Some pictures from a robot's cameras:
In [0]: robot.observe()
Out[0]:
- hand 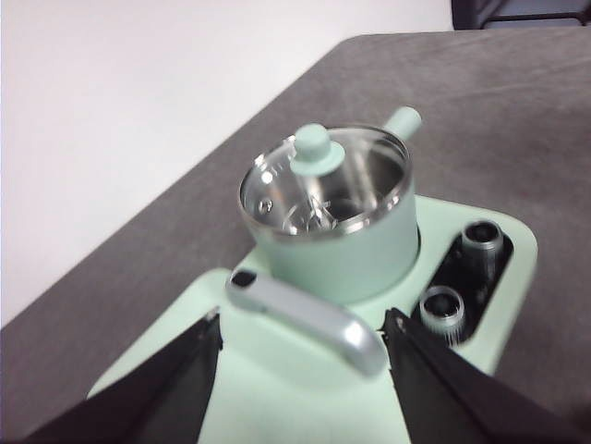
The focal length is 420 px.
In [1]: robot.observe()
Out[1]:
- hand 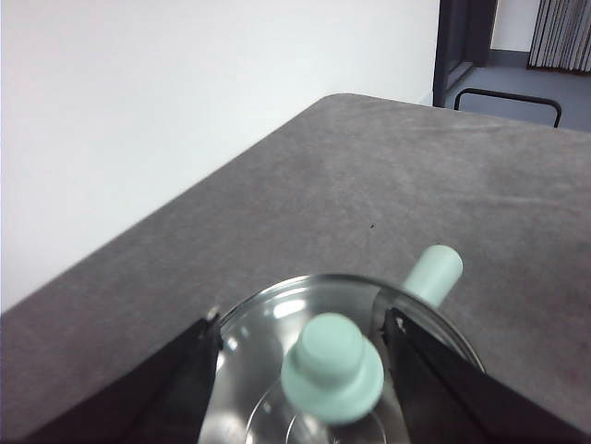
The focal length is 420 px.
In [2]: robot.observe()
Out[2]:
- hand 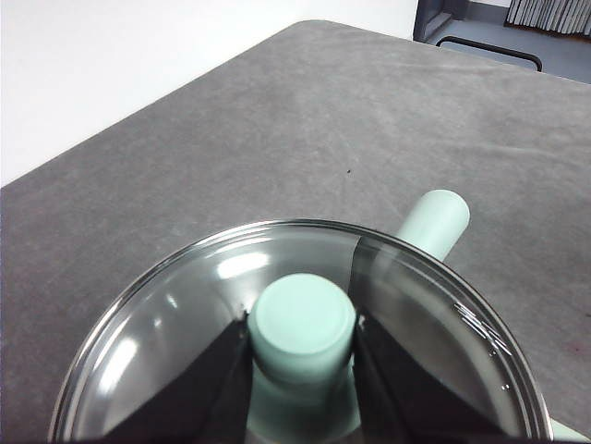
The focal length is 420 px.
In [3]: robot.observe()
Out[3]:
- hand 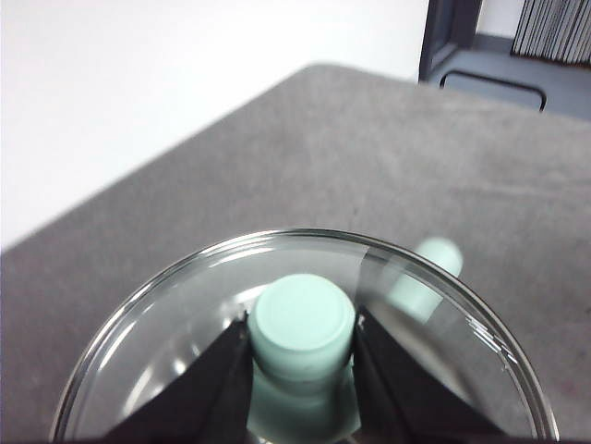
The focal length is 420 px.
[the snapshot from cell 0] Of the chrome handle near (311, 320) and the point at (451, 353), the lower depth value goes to the point at (451, 353).
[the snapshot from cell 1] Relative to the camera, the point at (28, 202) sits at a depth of 471 millimeters.
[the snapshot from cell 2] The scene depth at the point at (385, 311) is 187 millimeters.
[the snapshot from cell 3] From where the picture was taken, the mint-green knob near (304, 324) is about 109 millimeters away.
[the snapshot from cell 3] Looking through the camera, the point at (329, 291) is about 119 millimeters away.
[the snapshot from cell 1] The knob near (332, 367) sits 188 millimeters from the camera.
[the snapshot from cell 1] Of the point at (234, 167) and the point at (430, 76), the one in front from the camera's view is the point at (234, 167).
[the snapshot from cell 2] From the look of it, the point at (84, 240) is 385 millimeters from the camera.
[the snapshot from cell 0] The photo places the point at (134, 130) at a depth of 669 millimeters.
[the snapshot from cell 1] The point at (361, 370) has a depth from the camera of 198 millimeters.
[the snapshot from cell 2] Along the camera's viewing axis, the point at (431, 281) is 181 millimeters out.
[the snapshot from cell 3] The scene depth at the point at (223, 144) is 612 millimeters.
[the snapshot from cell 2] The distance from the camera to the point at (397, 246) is 190 millimeters.
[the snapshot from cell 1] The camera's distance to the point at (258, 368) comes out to 263 millimeters.
